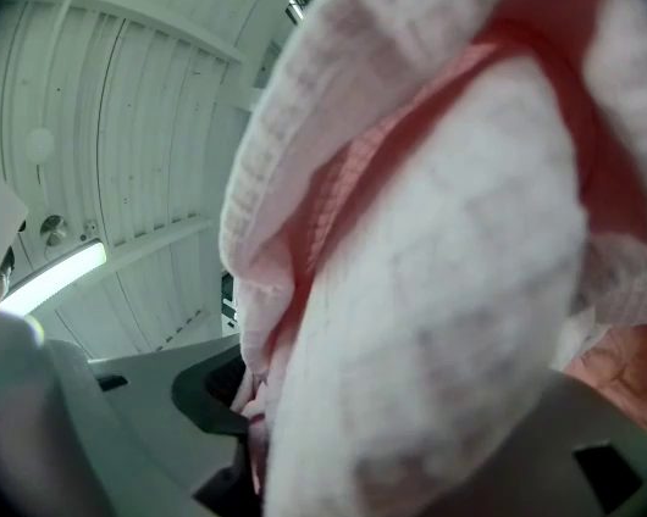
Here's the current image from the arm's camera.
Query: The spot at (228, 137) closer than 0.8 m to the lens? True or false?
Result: false
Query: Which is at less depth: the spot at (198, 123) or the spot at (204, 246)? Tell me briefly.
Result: The spot at (198, 123), it seems.
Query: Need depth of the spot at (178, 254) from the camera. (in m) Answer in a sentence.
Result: The camera is 2.1 m from the spot at (178, 254).
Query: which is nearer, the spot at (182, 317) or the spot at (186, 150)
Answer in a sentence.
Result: That's the spot at (186, 150).
